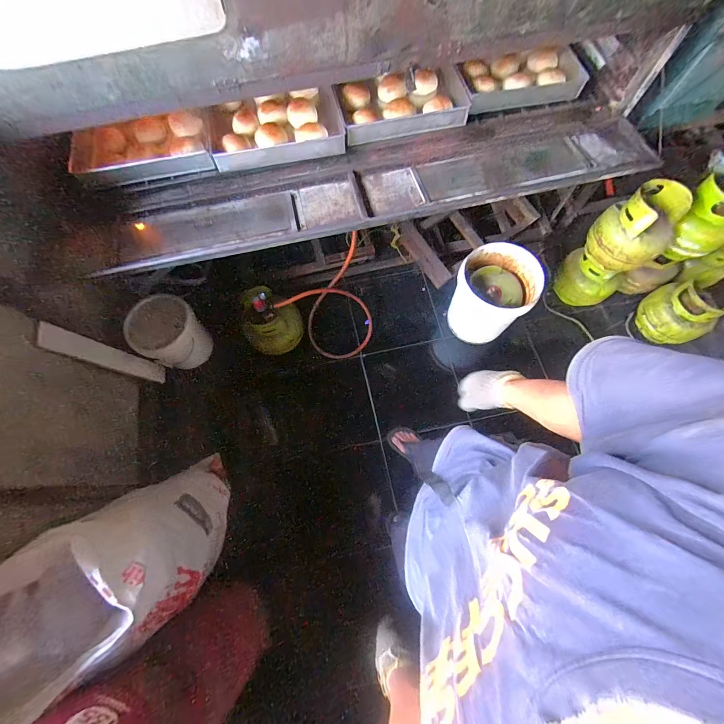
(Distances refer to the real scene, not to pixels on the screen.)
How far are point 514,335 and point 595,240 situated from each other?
546 mm

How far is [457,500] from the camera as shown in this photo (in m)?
0.46

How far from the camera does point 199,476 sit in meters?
1.33

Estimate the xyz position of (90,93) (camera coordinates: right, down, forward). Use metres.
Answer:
(-0.596, -0.589, 0.737)

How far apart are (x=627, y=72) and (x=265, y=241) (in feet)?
4.05

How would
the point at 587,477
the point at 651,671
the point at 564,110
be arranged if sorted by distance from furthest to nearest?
the point at 564,110, the point at 587,477, the point at 651,671

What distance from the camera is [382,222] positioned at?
1039 millimetres

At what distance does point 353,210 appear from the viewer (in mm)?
1037

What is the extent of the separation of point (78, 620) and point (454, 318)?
1535 mm

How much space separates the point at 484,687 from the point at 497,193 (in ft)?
3.62

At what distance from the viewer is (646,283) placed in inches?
59.82

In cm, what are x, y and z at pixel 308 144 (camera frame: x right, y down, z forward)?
(-17.1, -69.2, 106.9)

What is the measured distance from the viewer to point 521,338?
1.71 meters

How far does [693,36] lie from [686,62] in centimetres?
7.3

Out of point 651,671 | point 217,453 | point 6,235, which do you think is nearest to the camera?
point 651,671

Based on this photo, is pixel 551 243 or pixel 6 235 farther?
pixel 551 243

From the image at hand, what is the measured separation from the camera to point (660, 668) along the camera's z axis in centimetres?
13.8

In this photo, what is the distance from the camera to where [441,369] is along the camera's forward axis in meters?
1.68

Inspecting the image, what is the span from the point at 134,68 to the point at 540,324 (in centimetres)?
173.3

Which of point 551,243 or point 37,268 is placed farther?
point 551,243

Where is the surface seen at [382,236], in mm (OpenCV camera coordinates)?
(96, -583, 1566)

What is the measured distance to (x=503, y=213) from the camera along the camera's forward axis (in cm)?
158.8

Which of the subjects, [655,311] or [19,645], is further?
[655,311]
